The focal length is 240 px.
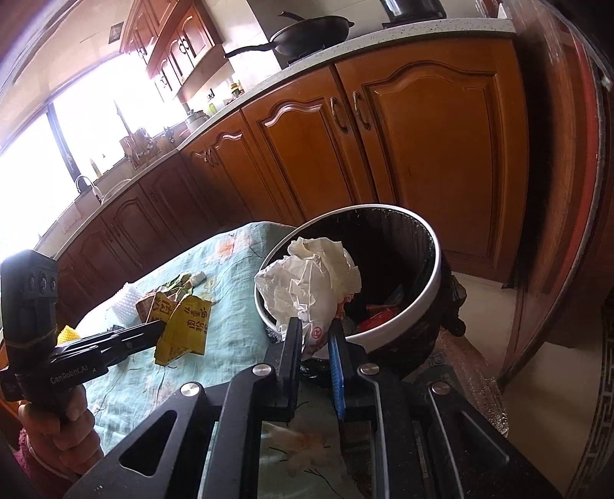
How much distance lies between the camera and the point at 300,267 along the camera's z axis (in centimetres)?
12.5

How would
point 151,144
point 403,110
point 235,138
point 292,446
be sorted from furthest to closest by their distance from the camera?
point 151,144, point 235,138, point 403,110, point 292,446

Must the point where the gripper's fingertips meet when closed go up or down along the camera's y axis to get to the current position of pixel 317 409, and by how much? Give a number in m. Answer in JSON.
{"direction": "down", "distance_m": 0.113}

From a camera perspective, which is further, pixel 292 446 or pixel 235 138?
pixel 235 138

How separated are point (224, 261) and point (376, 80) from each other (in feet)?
1.743

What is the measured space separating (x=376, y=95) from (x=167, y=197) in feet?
4.807

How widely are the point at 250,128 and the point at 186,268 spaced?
66.1 cm

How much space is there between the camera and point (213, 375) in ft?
0.677

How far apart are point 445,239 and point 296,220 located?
2.160ft

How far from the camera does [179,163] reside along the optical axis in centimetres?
135.2

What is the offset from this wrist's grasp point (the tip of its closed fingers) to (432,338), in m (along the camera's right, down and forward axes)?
(0.108, 0.032, 0.057)

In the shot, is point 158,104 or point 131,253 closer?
point 131,253

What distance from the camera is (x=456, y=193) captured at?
1.710 ft

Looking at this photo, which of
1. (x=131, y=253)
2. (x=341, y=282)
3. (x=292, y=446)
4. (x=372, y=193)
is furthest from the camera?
(x=131, y=253)

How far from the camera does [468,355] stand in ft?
1.180

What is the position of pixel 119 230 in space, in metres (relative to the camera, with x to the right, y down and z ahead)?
(-1.278, -0.214, 1.172)

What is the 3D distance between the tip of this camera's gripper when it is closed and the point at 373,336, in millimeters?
61

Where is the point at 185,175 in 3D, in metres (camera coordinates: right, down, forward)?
(-0.886, -0.615, 1.409)

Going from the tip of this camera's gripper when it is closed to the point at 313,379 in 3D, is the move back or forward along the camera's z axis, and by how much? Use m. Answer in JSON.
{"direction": "forward", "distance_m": 0.079}

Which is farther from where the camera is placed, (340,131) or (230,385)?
(340,131)

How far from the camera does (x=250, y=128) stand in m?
0.801

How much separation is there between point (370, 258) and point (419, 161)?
375 millimetres

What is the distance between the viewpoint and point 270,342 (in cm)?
23.5

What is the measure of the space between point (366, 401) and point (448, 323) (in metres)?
0.191

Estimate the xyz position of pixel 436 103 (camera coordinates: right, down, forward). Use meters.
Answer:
(0.280, -0.357, 0.387)

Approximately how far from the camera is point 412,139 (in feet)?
1.629

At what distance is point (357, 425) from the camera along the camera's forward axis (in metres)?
0.301
